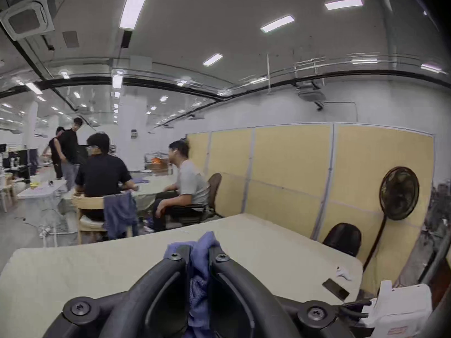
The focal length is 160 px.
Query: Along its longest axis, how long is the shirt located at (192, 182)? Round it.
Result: 0.4 m
